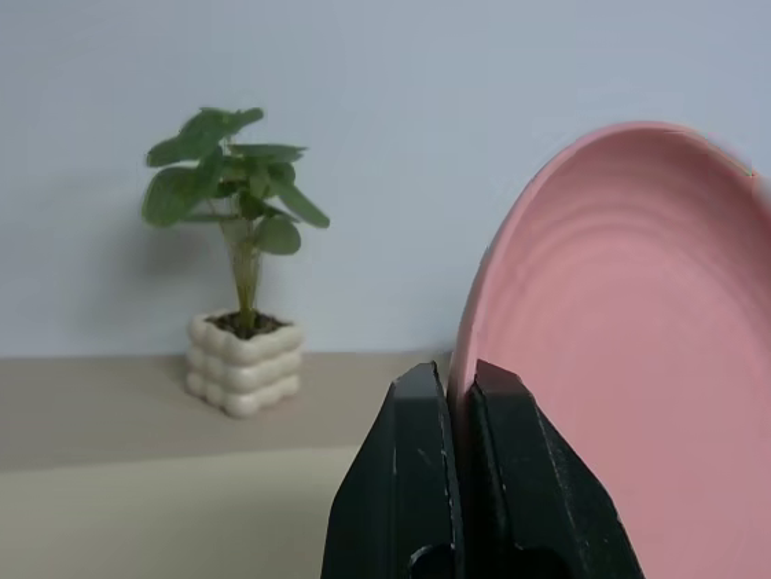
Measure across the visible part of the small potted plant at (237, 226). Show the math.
True size ≈ 27.3 cm
Opposite edges: (207, 107), (282, 397)
Apparent size = √((282 − 207)² + (397 − 107)²) = 300 px
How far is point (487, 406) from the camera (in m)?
0.076
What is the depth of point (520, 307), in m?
0.127
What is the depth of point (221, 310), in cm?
60.8
